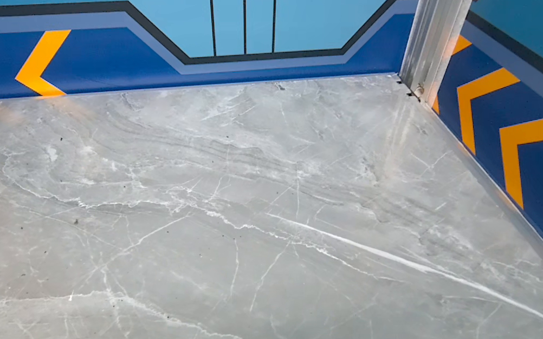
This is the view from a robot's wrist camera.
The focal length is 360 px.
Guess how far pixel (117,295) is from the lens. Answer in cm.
23 cm

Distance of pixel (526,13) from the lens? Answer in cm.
36 cm

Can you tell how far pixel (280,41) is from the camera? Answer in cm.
46 cm

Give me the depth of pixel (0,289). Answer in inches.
9 in

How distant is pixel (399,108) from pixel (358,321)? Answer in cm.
25 cm

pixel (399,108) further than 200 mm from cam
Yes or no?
Yes

